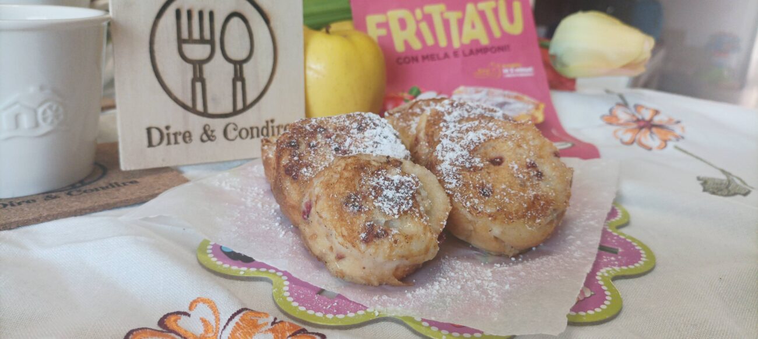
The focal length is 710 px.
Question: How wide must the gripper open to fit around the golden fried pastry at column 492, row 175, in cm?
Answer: About 5.6cm

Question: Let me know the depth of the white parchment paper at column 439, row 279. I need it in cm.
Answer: About 28.4cm

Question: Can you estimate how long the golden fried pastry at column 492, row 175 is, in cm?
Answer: About 8.1cm

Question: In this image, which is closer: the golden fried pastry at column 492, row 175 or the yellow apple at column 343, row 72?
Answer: The golden fried pastry

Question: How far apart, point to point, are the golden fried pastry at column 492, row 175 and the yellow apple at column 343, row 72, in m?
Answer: About 0.158m

